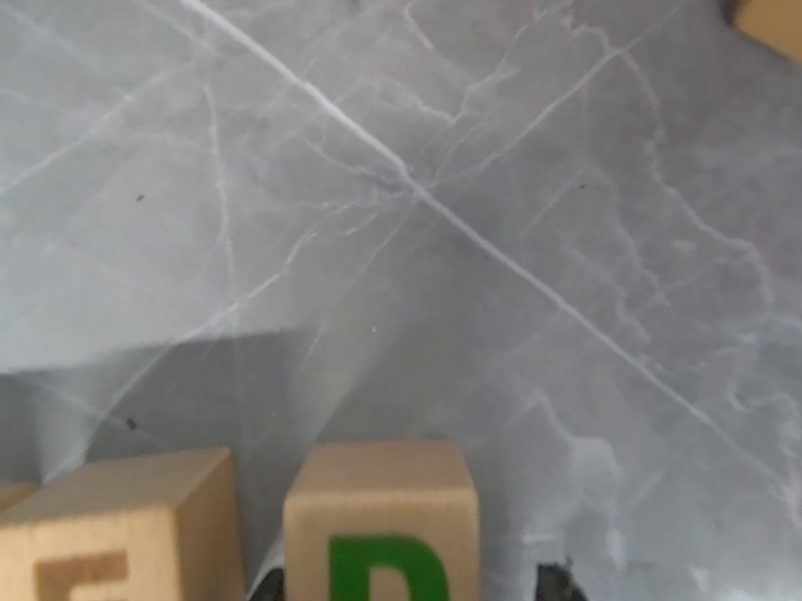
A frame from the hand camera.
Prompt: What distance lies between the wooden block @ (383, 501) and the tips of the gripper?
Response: roughly 1.0 inches

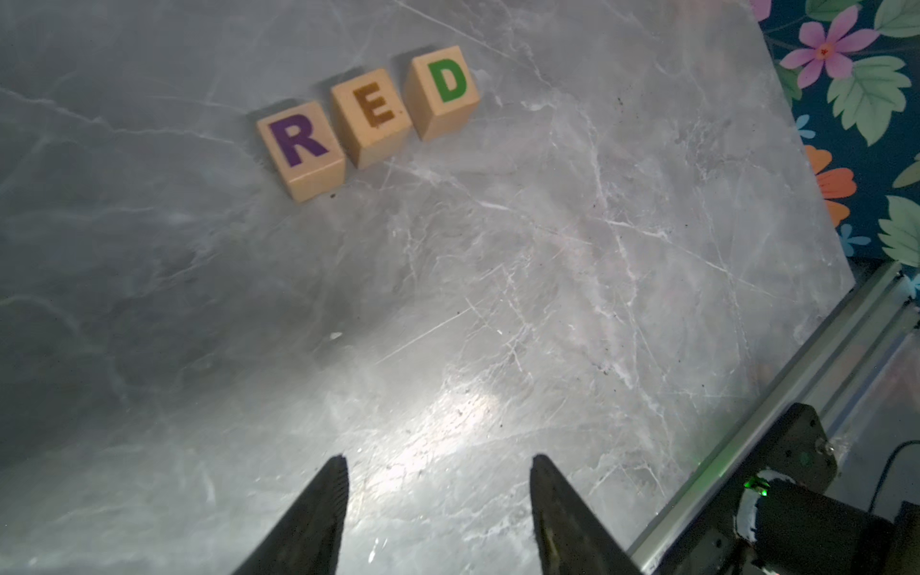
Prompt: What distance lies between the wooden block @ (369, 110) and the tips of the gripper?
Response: roughly 5.9 inches

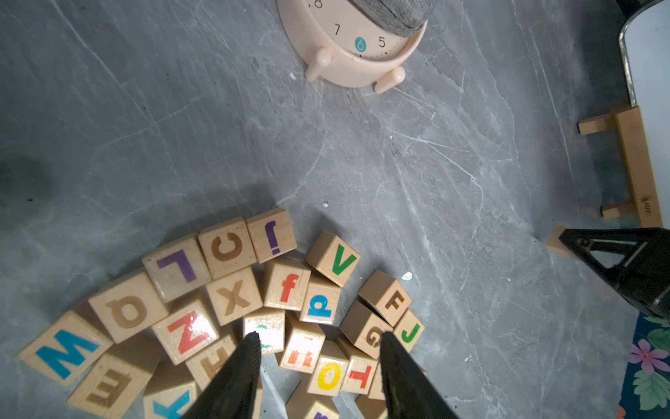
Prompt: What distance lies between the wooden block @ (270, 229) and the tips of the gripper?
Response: roughly 3.4 inches

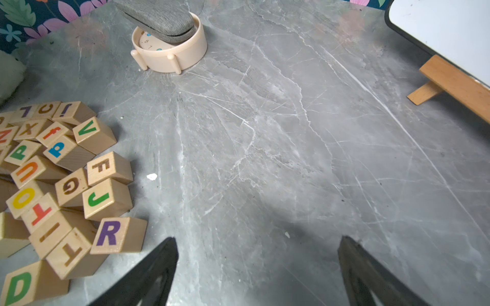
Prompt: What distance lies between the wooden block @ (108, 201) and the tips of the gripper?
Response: roughly 6.7 inches

